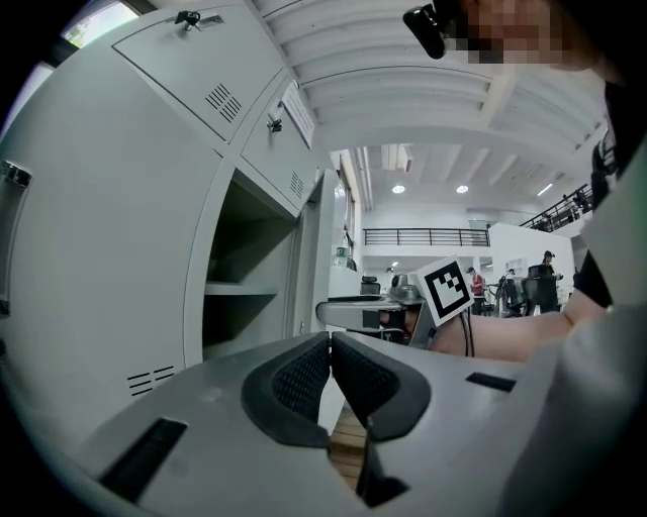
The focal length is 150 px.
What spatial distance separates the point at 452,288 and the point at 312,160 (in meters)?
0.60

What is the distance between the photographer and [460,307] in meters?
0.14

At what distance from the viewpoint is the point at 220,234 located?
0.58m

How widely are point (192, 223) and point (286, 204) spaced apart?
10.02 inches

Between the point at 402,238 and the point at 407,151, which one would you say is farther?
the point at 402,238

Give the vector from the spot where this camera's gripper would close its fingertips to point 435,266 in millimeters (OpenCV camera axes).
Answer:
(116, -44, 42)

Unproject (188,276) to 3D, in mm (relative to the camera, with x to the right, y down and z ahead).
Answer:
(-182, 24, 162)

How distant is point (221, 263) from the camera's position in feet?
1.82

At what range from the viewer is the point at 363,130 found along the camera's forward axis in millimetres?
1204

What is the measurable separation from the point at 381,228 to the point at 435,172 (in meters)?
3.00

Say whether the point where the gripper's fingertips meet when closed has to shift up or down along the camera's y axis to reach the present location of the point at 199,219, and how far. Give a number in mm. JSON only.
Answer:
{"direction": "up", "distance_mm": 108}

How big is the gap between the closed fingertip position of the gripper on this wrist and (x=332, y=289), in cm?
64.4

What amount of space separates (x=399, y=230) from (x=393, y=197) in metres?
1.44

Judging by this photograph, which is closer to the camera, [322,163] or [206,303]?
[206,303]

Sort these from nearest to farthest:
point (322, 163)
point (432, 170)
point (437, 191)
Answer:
1. point (322, 163)
2. point (432, 170)
3. point (437, 191)

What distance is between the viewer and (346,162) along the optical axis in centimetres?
406.6

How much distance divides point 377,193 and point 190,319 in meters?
6.85

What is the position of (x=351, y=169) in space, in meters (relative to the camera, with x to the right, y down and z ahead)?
(0.798, -2.784, 4.334)

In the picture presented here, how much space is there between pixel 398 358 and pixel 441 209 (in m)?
7.42

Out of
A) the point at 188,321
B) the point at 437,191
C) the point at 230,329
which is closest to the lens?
the point at 188,321

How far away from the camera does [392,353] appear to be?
0.214 feet

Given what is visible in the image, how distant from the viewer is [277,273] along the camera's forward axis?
0.46m

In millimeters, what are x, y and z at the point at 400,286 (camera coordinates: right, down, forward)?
(104, 39, 197)

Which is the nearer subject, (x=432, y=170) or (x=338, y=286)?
(x=338, y=286)

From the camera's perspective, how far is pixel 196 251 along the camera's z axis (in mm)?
174

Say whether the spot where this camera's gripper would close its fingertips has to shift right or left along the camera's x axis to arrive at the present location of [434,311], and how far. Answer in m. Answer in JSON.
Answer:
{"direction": "right", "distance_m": 0.109}

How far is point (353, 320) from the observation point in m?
0.17
